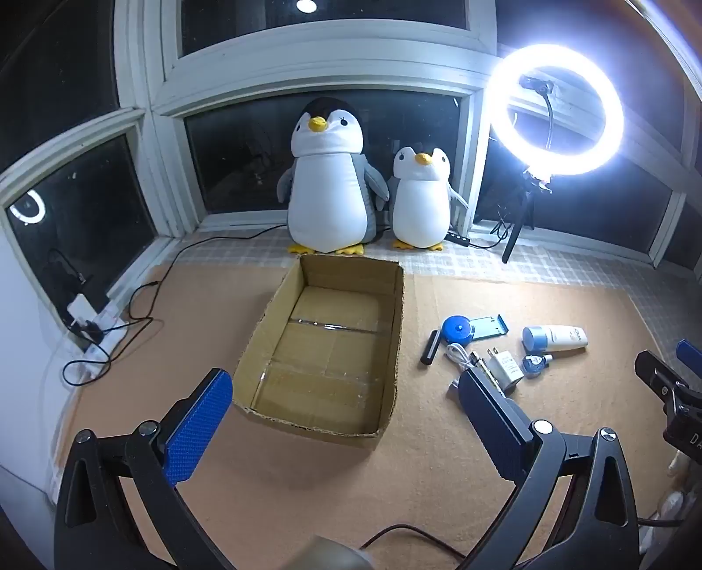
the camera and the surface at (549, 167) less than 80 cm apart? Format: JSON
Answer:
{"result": true}
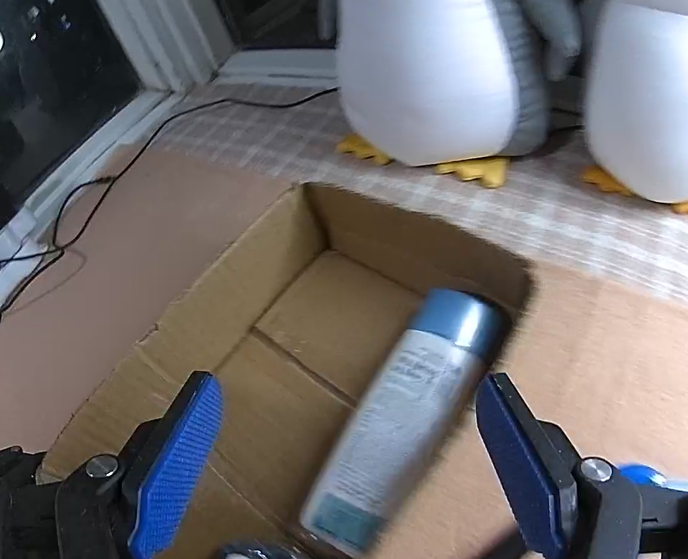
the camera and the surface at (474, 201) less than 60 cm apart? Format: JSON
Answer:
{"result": true}
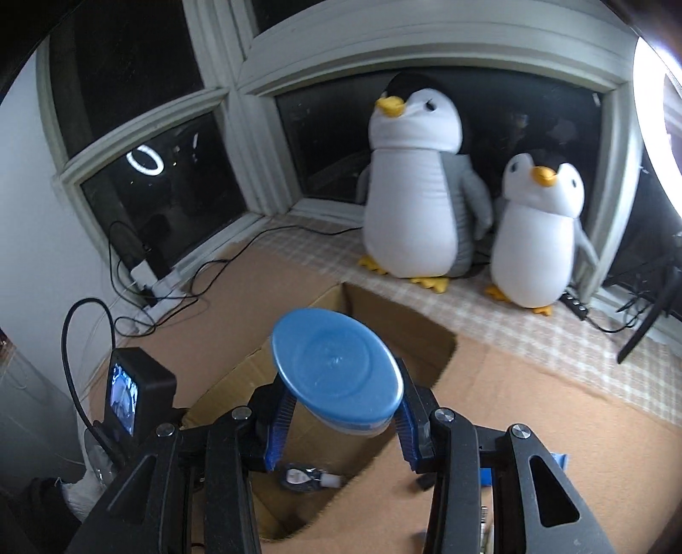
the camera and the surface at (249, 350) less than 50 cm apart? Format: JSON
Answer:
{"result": true}
